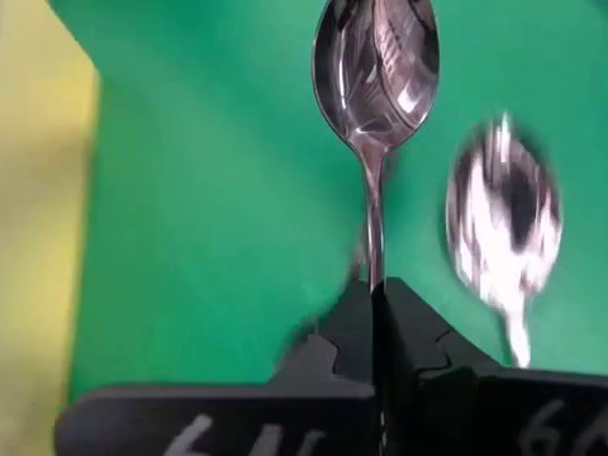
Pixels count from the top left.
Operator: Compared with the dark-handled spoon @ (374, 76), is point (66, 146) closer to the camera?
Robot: No
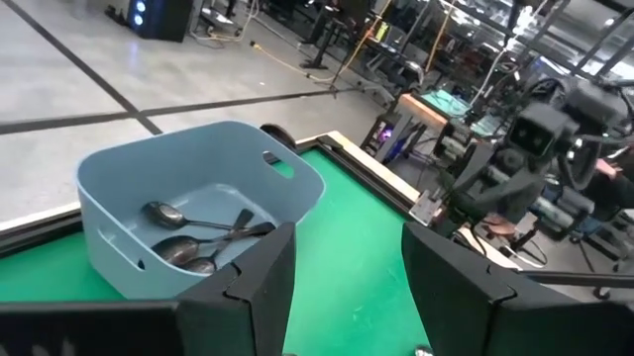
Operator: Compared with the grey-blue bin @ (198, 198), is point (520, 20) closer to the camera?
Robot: No
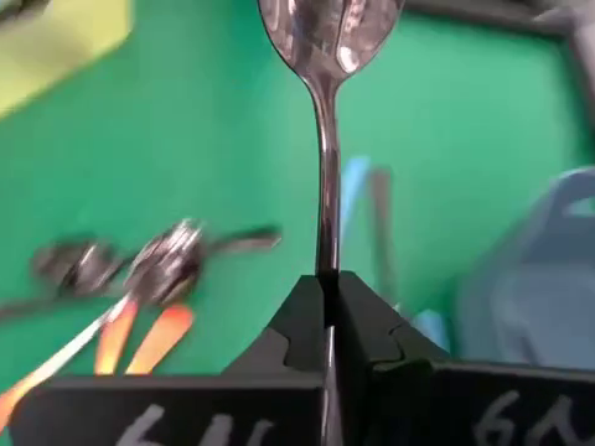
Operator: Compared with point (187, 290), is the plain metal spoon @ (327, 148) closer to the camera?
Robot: Yes
